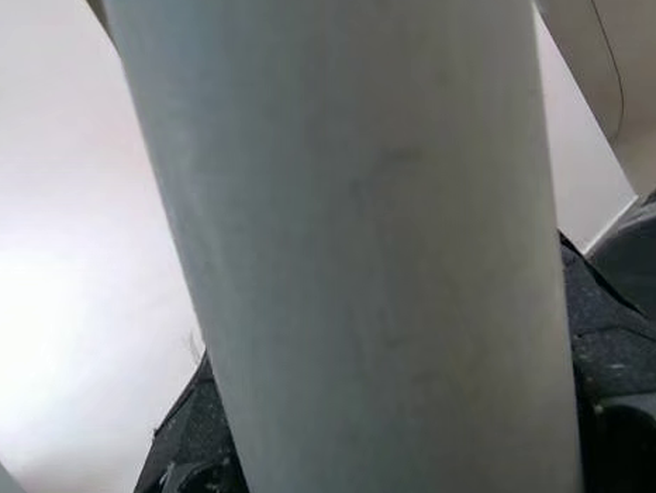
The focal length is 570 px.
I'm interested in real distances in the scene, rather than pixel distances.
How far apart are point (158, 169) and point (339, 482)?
35 millimetres

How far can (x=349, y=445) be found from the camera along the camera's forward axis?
0.177 feet

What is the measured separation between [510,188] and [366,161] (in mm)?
15

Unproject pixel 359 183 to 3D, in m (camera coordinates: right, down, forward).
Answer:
(0.003, -0.006, 0.051)

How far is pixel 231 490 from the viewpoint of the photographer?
6.2cm

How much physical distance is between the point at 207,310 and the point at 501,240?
1.17 inches

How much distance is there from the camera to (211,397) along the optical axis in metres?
0.068

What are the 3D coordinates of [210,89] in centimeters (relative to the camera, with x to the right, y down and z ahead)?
(-1.1, -1.4, 5.1)

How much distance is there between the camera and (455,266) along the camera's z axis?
5.4 centimetres

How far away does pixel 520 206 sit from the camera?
0.056 meters

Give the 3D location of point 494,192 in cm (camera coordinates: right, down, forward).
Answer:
(1.6, -0.5, 5.5)

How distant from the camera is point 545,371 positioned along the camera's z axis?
56mm

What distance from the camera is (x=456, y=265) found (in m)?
0.054

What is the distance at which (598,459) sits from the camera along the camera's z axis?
0.060m

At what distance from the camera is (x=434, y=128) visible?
0.051 metres

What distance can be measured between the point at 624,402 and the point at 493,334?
1.6cm
